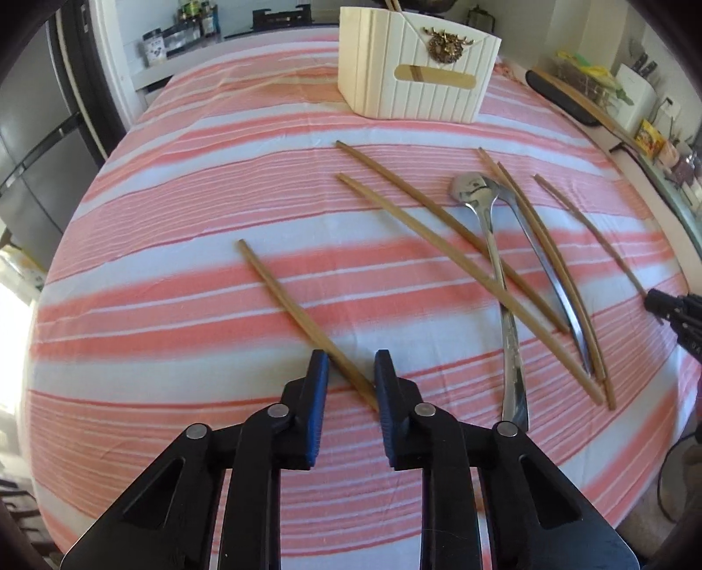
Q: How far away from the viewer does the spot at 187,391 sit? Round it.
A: 0.11 metres.
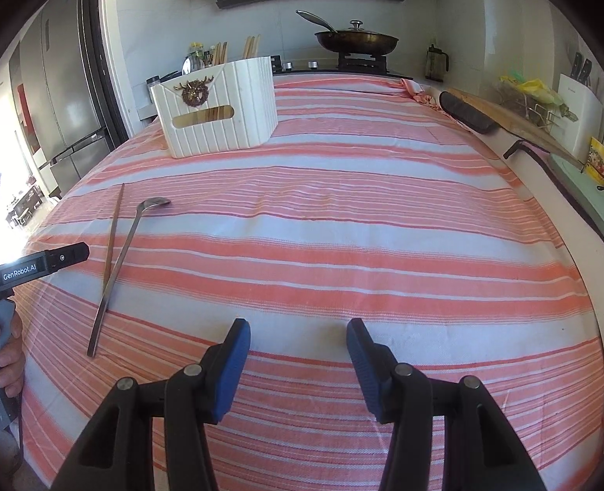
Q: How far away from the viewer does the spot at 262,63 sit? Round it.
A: 0.25 metres.
